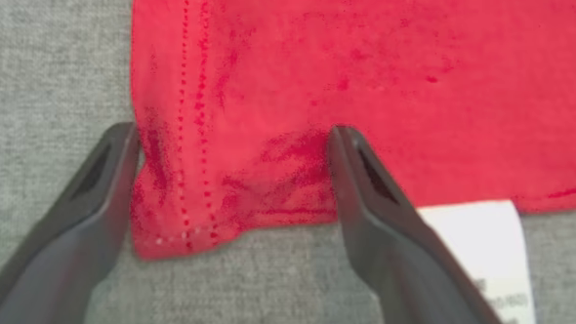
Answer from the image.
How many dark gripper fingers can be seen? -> There are two dark gripper fingers.
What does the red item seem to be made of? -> Soft fabric
Could you estimate how far point (x=82, y=246) is from the camera? No need to be exact. -> 7cm.
From the camera's point of view, is the white care label @ (x=491, y=257) more than 4.5cm away? Yes or no? -> Yes.
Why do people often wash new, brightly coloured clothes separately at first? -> The dye may run
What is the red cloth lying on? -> The red cloth is lying on a grey, woven-looking surface.
More than 4.4cm between the camera and point (x=92, y=309)? Yes or no? -> Yes.
